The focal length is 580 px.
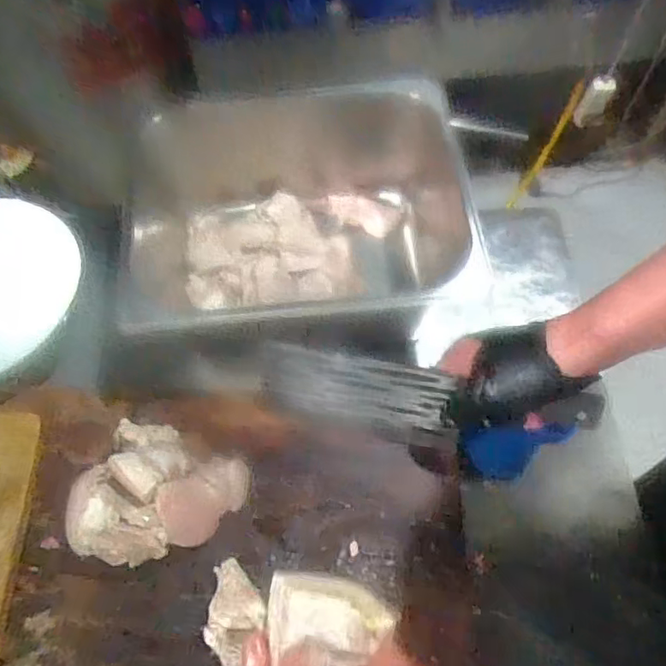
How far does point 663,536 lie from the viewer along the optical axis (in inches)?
21.10

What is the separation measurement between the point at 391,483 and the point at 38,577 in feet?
1.047

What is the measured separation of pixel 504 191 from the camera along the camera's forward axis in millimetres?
1924

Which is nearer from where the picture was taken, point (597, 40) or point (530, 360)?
point (530, 360)

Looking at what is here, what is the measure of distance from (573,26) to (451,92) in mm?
310

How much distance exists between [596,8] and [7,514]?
5.001 feet

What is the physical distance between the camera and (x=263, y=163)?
2.385 feet

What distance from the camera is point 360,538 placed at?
20.50 inches

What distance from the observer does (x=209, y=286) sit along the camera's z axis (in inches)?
25.53

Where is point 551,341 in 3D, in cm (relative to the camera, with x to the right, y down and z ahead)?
(15.9, 0.7, 42.2)

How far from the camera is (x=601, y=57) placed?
1511 mm

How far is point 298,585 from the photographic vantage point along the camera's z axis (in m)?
0.352

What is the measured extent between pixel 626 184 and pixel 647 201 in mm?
113

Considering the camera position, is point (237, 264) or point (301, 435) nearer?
point (301, 435)

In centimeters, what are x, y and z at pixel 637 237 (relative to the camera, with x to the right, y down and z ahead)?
(112.1, -35.2, 214.5)

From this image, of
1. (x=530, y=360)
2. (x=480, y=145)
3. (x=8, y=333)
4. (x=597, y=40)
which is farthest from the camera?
(x=480, y=145)

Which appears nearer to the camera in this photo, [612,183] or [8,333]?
[8,333]

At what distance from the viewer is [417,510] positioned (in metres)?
0.530

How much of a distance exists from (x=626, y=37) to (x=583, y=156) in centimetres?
43.6

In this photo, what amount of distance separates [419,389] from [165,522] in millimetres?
237

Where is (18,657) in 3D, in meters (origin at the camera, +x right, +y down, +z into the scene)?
(-0.254, 0.262, 0.470)

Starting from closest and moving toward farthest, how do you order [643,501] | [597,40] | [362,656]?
1. [362,656]
2. [643,501]
3. [597,40]

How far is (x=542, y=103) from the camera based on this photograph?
1.644 m
